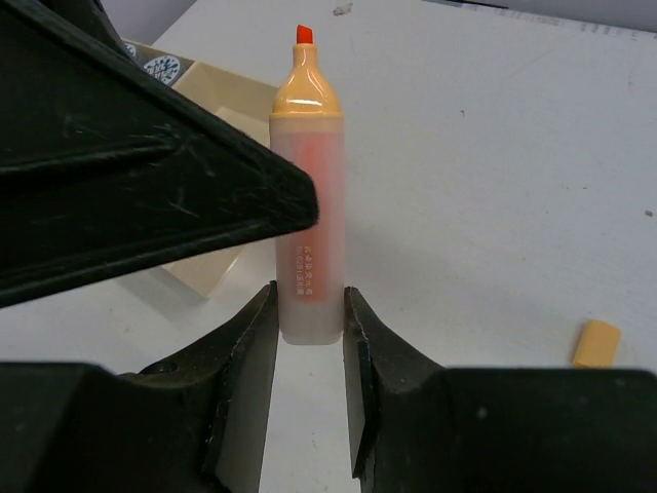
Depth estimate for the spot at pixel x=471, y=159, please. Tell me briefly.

It's about 42 cm away.

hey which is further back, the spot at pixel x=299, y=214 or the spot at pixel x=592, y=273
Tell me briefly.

It's the spot at pixel x=592, y=273.

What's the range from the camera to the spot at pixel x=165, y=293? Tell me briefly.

Depth: 43 cm.

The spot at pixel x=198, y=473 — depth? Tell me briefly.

That's 6 cm.

